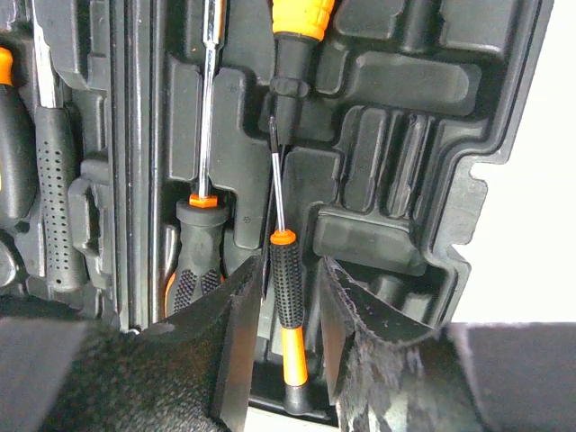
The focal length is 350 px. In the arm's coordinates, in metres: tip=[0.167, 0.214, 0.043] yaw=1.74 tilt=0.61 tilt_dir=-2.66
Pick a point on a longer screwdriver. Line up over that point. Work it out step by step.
Longer screwdriver: pixel (202, 180)
Spot straight below the gripper: (290, 261)
Gap right in the image ≈ -0.045 m
Gap up in the image ≈ 0.031 m
Image right, in the arm's axes = (cos(yaw), sin(yaw)) = (cos(1.74), sin(1.74)) = (-0.168, 0.986)
Image up, in the arm's axes = (-sin(yaw), cos(yaw)) = (-0.986, -0.168)
Move = gap right × image right + gap up × image up = -0.045 × (-0.168, 0.986) + 0.031 × (-0.986, -0.168) = (-0.023, -0.050) m
New position = tip + move = (0.167, 0.214) + (-0.023, -0.050) = (0.144, 0.164) m
Distance to move = √((-0.023)² + (-0.050)²) = 0.055 m
Lined up to begin with (within 0.02 m)? 0.055 ≥ 0.02, so no
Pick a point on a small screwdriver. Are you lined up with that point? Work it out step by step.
Small screwdriver: pixel (286, 297)
Spot straight below the gripper: (290, 261)
Gap right in the image ≈ -0.003 m
Gap up in the image ≈ -0.018 m
Image right, in the arm's axes = (cos(yaw), sin(yaw)) = (cos(1.74), sin(1.74)) = (-0.168, 0.986)
Image up, in the arm's axes = (-sin(yaw), cos(yaw)) = (-0.986, -0.168)
Move = gap right × image right + gap up × image up = -0.003 × (-0.168, 0.986) + (-0.018) × (-0.986, -0.168) = (0.018, 0.000) m
New position = tip + move = (0.167, 0.214) + (0.018, 0.000) = (0.185, 0.214) m
Distance to move = √(0.018² + 0.000²) = 0.018 m
Lined up (within 0.02 m)? 0.018 < 0.02, so yes
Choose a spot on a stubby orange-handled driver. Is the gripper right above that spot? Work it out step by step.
Stubby orange-handled driver: pixel (301, 18)
Spot straight below the gripper: (290, 261)
Gap right in the image ≈ 0.003 m
Gap up in the image ≈ 0.095 m
Image right, in the arm's axes = (cos(yaw), sin(yaw)) = (cos(1.74), sin(1.74)) = (-0.168, 0.986)
Image up, in the arm's axes = (-sin(yaw), cos(yaw)) = (-0.986, -0.168)
Move = gap right × image right + gap up × image up = 0.003 × (-0.168, 0.986) + 0.095 × (-0.986, -0.168) = (-0.094, -0.013) m
New position = tip + move = (0.167, 0.214) + (-0.094, -0.013) = (0.073, 0.201) m
Distance to move = √((-0.094)² + (-0.013)²) = 0.095 m
Lined up (within 0.02 m)? 0.095 ≥ 0.02, so no
